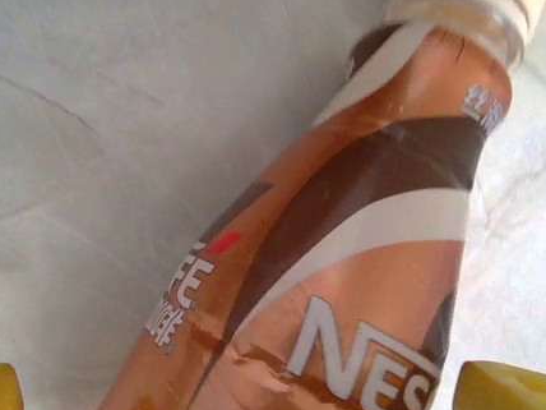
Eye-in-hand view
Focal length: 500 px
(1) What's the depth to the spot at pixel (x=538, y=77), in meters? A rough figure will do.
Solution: 0.15 meters.
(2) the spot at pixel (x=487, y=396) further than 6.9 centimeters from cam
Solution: Yes.
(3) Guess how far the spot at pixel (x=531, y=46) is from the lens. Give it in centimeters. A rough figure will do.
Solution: 14 centimeters.
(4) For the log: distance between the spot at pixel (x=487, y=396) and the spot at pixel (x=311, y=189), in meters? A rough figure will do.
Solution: 0.05 meters.
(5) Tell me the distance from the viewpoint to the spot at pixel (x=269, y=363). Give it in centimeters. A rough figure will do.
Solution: 8 centimeters.
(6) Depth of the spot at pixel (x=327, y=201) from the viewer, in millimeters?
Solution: 85 millimeters.
